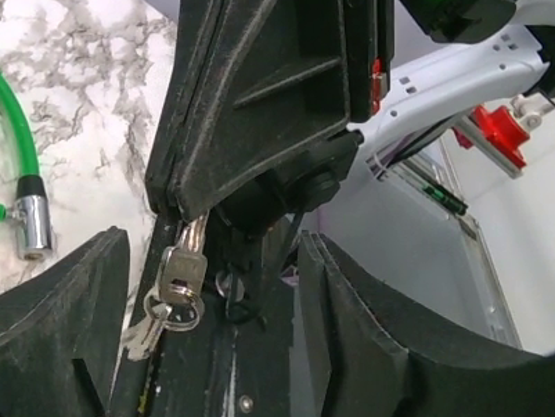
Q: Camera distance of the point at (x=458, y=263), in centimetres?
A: Roughly 86.4 cm from the viewpoint.
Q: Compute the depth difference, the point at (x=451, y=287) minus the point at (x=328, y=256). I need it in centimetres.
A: Roughly 68.3 cm farther from the camera.
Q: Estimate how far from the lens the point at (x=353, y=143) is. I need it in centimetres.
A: About 43.4 cm from the camera.
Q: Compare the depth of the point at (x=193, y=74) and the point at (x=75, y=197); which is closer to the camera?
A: That's the point at (x=193, y=74).
